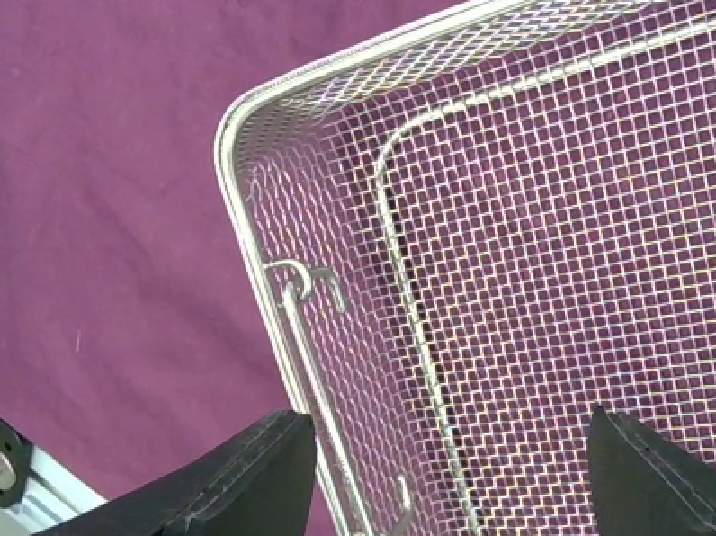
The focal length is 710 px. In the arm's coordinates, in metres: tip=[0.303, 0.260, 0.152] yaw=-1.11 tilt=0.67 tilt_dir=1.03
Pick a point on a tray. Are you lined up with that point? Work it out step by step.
Tray: pixel (421, 44)
Where the gripper would land, going straight down: (588, 269)
Error right in the picture ≈ -0.042 m
Error up in the picture ≈ 0.080 m
Picture right, in the arm's axes = (cos(yaw), sin(yaw)) = (cos(-1.11), sin(-1.11)) = (0.445, -0.896)
Picture up, in the arm's axes = (-sin(yaw), cos(yaw)) = (0.896, 0.445)
Move = error right × picture right + error up × picture up = -0.042 × (0.445, -0.896) + 0.080 × (0.896, 0.445) = (0.053, 0.073) m
New position = tip + move = (0.303, 0.260) + (0.053, 0.073) = (0.356, 0.333) m
Distance to move = √(0.053² + 0.073²) = 0.090 m
Lined up (within 0.02 m)? 0.090 ≥ 0.02, so no
